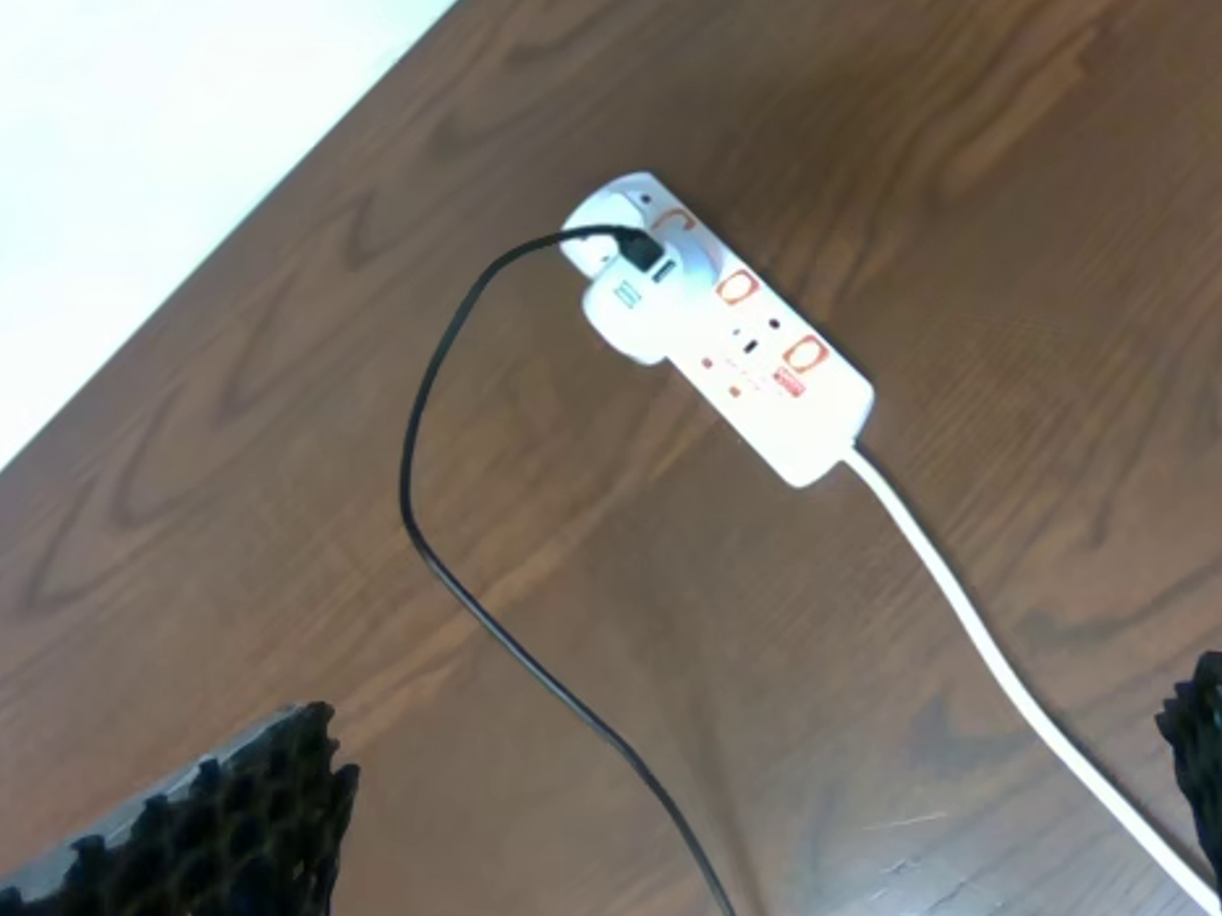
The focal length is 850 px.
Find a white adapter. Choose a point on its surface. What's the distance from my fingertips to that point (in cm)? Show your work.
Where the fingertips would meet: pixel (722, 757), depth: about 9.5 cm
White adapter: pixel (689, 310), depth: about 44.2 cm
Ahead = object depth - fingertip depth = 44.2 - 9.5 = 34.7 cm
Right of the fingertips: about -1.8 cm
Down from the fingertips: about -10.5 cm
Distance = sqrt(ahead^2 + right^2 + down^2) = sqrt(34.7^2 + (-1.8)^2 + (-10.5)^2) = 36.3 cm
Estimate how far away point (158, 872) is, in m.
0.066
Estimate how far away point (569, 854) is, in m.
0.445
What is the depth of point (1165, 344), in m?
0.410
